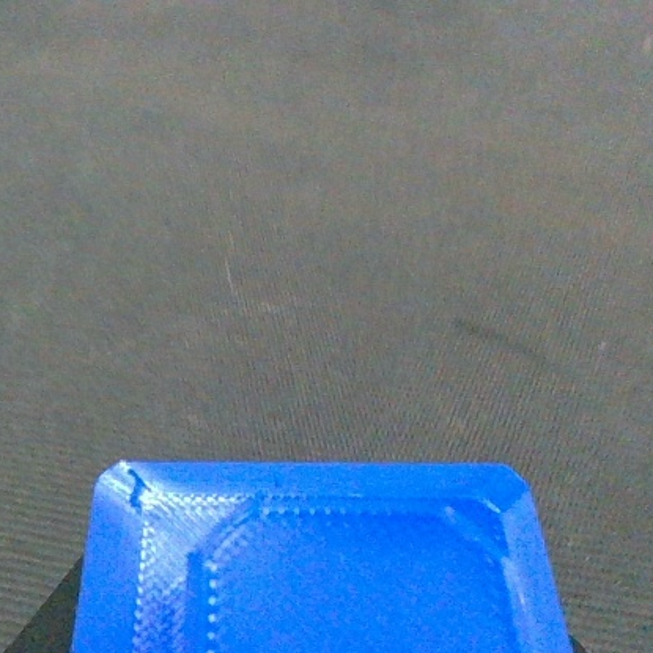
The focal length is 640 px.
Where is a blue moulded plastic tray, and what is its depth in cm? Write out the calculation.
Position in the image: (274, 609)
Edge pixels: (79, 608), (559, 608)
Apparent span = 559 - 79 = 480 px
Physical span ~ 4.7 cm
Distance = focal length * physical span / apparent span = 640 * 4.7 / 480 = 6.3 cm
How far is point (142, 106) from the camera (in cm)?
30.8
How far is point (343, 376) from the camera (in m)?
0.201
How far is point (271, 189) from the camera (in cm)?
26.5
